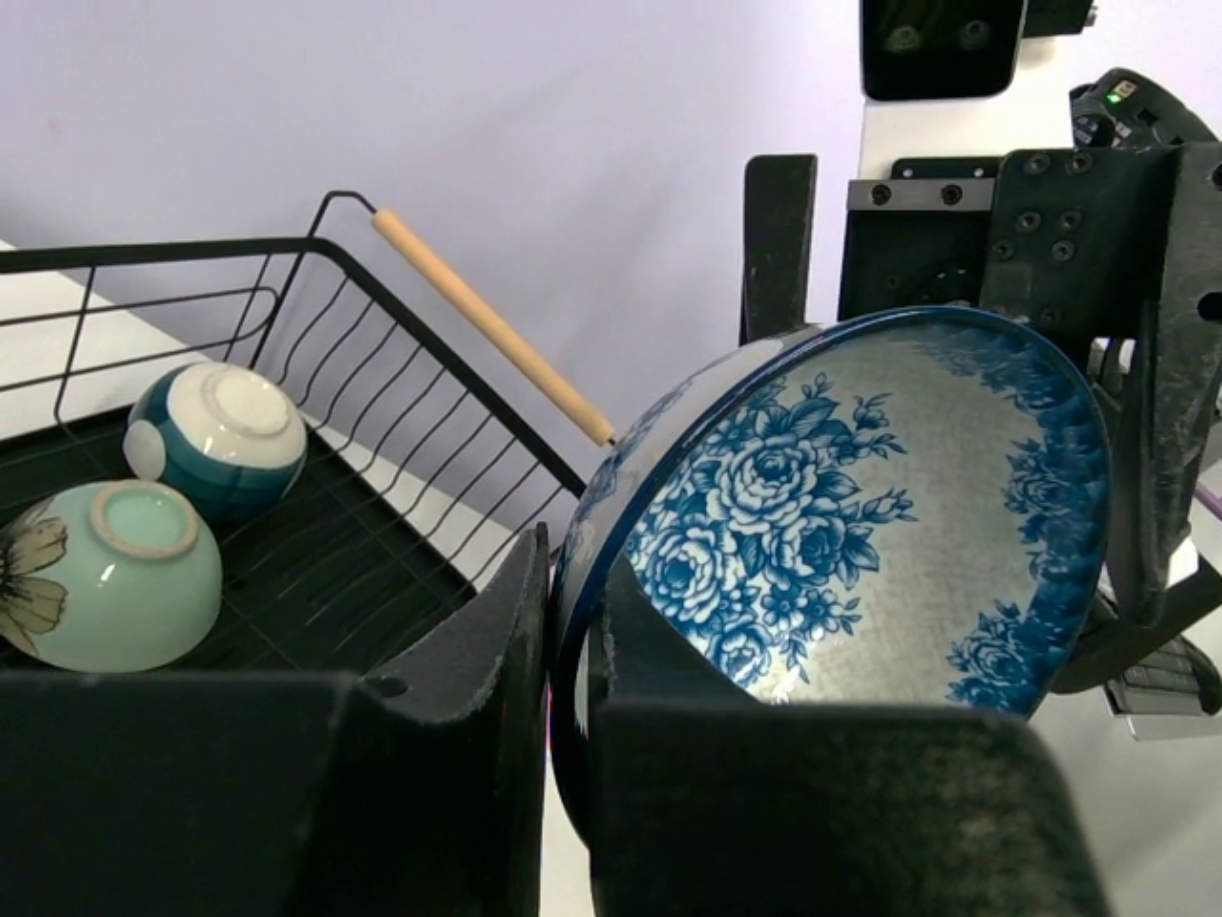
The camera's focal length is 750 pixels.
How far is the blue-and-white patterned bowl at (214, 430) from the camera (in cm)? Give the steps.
Real size ≈ 10.7 cm
Edge pixels: (146, 392), (291, 484)
Size in pixels = √((291 - 146)² + (484 - 392)²) = 172 px
Distance from the camera = focal length × real size / size in pixels = 750 × 10.7 / 172 = 46.7 cm
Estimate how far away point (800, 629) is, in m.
0.174
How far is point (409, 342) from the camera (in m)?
0.675
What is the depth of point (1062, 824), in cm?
3.3
